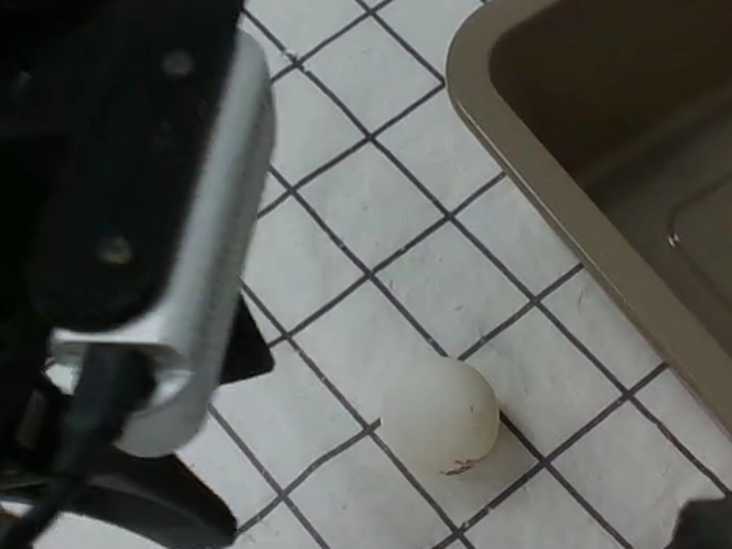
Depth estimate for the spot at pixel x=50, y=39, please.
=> 0.284 metres
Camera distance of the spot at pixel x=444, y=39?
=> 0.585 metres
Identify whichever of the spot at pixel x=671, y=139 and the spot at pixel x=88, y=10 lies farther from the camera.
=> the spot at pixel x=671, y=139
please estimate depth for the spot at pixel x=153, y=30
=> 0.273 metres
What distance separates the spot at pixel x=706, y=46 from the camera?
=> 0.541 metres
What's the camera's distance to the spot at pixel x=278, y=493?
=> 0.493 metres
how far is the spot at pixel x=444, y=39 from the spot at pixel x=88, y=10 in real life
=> 0.319 metres
